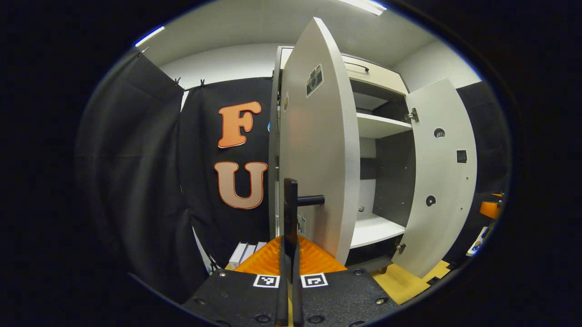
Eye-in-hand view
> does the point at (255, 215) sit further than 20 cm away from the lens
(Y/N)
Y
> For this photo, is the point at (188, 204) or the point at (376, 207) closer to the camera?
the point at (376, 207)
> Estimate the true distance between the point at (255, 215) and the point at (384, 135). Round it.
49 cm
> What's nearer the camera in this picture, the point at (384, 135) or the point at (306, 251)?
the point at (306, 251)
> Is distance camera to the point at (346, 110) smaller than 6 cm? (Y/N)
N
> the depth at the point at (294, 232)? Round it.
11 cm
